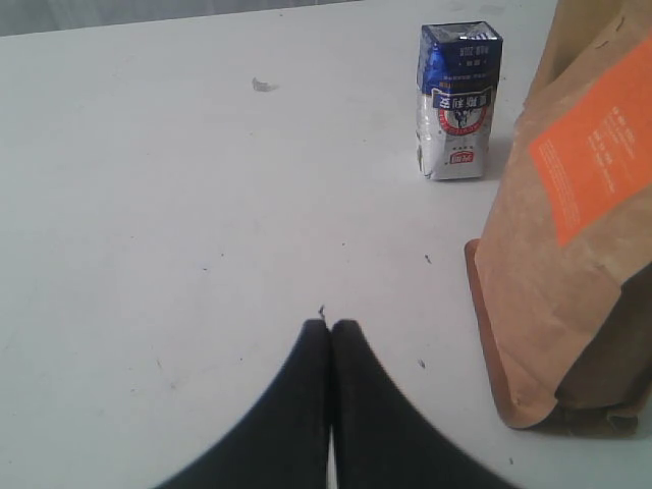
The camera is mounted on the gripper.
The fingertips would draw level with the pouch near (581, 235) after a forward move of 6.1 cm.
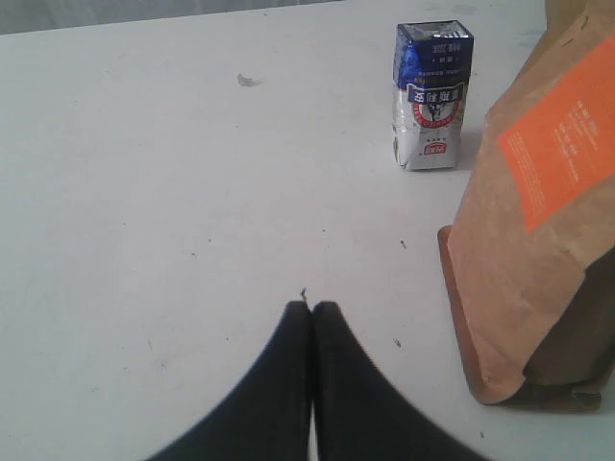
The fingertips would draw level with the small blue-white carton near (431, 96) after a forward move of 23.7 cm.
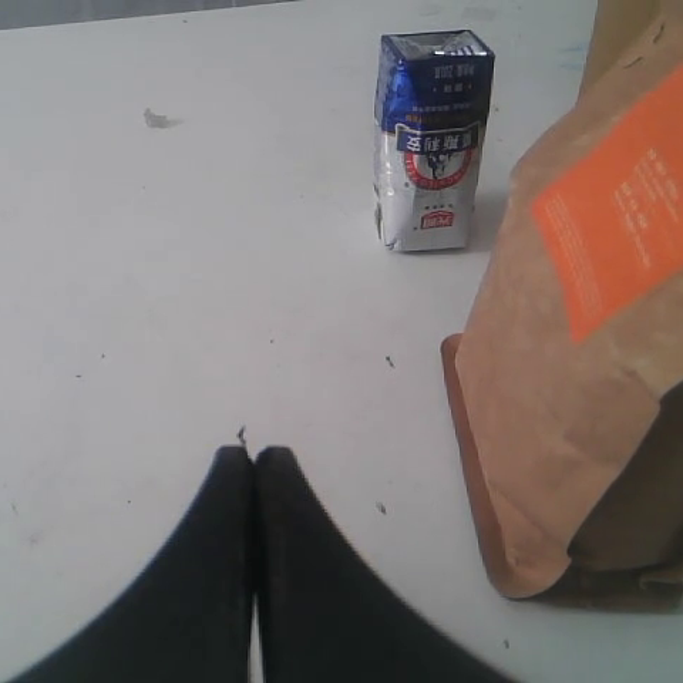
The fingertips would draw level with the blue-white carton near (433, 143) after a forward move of 22.5 cm.
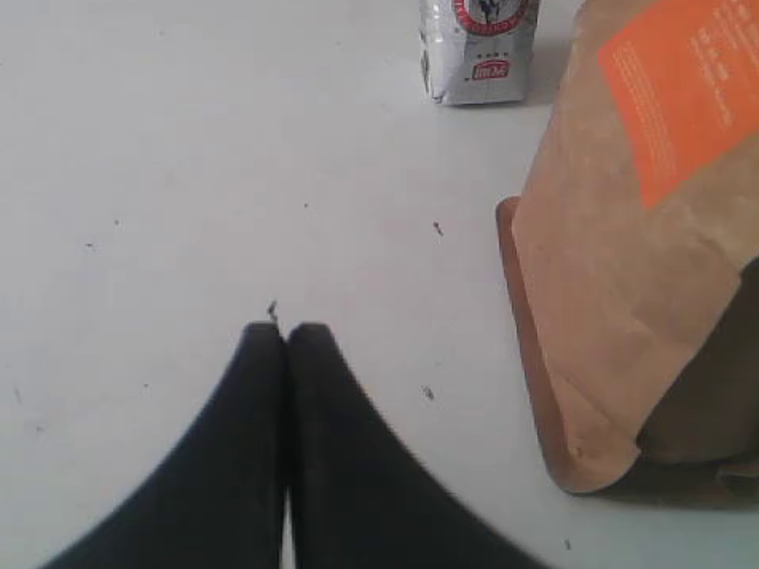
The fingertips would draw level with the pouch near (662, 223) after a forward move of 6.2 cm.
